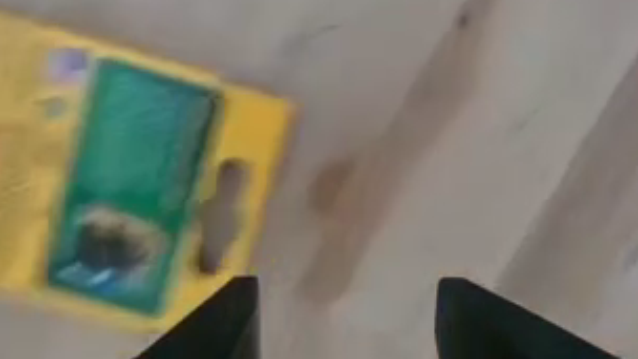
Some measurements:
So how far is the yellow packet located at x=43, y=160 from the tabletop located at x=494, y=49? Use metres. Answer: Around 0.121 m.
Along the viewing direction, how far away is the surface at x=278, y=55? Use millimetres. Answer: Around 180 mm.
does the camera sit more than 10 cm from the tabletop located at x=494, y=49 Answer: Yep.
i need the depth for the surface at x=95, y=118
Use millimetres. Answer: Around 169 mm.
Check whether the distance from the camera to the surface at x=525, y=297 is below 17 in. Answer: Yep.
